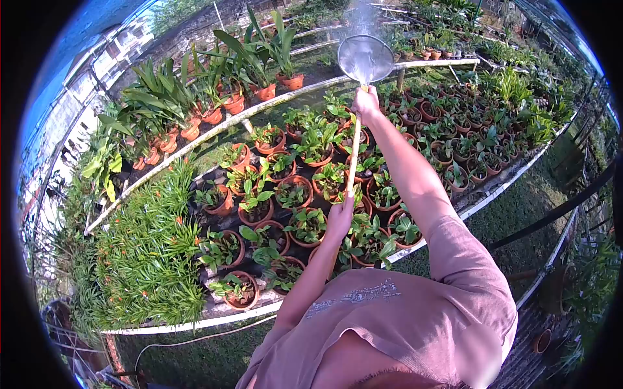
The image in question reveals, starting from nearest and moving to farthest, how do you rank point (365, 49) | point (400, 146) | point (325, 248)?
point (400, 146)
point (325, 248)
point (365, 49)

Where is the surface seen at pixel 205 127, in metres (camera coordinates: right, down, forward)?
(-1.405, -0.848, 1.967)

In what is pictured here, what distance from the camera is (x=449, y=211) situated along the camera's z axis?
11.71 inches

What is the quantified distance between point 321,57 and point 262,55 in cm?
195.9

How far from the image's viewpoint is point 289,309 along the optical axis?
0.398 meters

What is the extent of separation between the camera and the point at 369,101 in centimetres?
46.1

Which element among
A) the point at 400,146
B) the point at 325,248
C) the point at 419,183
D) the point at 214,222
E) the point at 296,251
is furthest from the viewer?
the point at 214,222

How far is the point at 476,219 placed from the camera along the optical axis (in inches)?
54.61

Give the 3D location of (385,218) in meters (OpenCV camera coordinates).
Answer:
(0.272, 0.083, 0.846)

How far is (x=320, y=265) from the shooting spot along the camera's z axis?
45.6 cm

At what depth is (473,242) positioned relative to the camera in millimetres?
235

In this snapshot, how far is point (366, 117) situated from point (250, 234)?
583 millimetres

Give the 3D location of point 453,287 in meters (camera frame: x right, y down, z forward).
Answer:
(0.168, 0.114, 0.199)

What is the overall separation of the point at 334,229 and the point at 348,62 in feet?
1.854

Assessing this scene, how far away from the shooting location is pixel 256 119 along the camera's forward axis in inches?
84.06

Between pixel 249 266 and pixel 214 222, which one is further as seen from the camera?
pixel 214 222

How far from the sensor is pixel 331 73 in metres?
2.571

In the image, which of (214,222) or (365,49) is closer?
(365,49)

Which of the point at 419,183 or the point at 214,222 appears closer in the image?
the point at 419,183

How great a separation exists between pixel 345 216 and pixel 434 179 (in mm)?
233

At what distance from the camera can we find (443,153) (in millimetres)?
909

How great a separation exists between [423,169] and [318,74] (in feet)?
9.435

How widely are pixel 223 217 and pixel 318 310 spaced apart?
87.1cm
